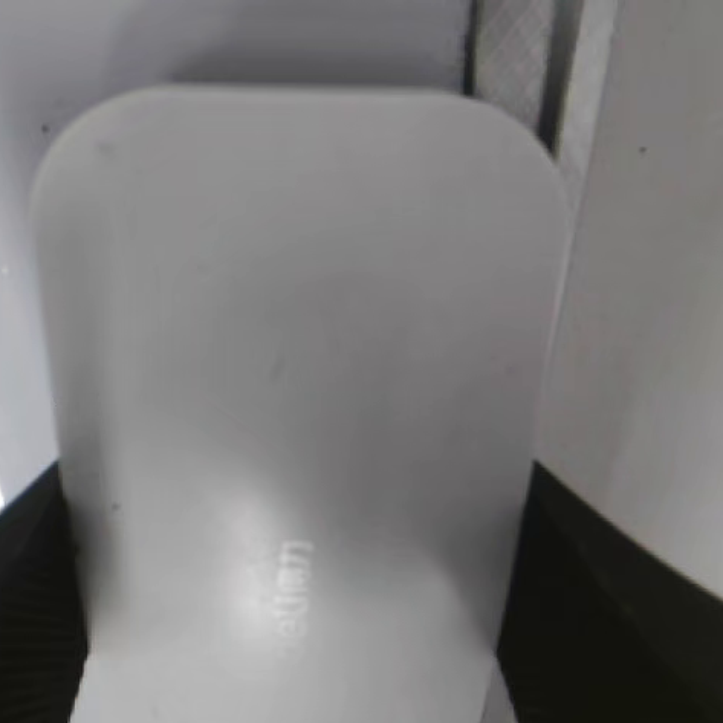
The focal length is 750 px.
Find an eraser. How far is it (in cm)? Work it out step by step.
Position in the image: (295, 337)
Edges: (57, 409), (532, 409)
Span in the image = 532 − 57 = 475 px
Real span ≈ 6.0 cm
Distance = focal length × real span ÷ span in the image = 750 × 6.0 ÷ 475 = 9.5 cm
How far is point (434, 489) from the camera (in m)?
0.097
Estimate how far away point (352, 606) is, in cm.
10.4
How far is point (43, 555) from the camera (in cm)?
9.1
